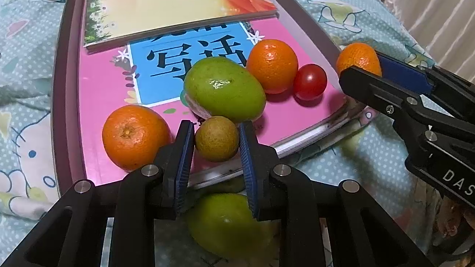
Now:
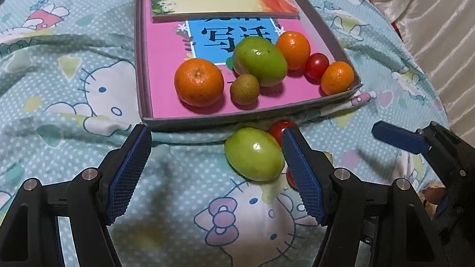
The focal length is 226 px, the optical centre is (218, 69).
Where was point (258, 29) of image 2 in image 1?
[224, 40]
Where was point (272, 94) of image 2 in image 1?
hidden
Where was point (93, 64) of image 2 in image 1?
[21, 120]
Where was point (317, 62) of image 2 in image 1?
[309, 77]
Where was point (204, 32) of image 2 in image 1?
[150, 56]
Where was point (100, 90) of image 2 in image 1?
[30, 155]
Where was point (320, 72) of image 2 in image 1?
[315, 90]
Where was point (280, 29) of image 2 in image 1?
[255, 35]
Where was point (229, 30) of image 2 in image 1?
[185, 48]
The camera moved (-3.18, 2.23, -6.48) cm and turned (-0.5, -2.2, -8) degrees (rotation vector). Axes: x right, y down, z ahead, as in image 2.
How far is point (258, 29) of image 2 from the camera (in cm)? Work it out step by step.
Match in image 1: (224, 40)
Lens distortion: small
Corrected for the turn = (224, 40) rotated by (0.5, 2.2, 8) degrees = (237, 40)
Shift in x = 237 - 258 = -21 px
Pixels from centre = 237 - 218 = 19 px
Depth = (focal length * move right - pixels from centre * move ahead) / shift = (226 * (-3.18) - 19 * (-6.48)) / (-21) = (-718.68 - (-123.12)) / (-21) = -595.56 / (-21) = 28.4 cm
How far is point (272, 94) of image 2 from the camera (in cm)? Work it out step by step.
Match in image 1: hidden, so can't triangulate
Depth ≈ 21.7 cm
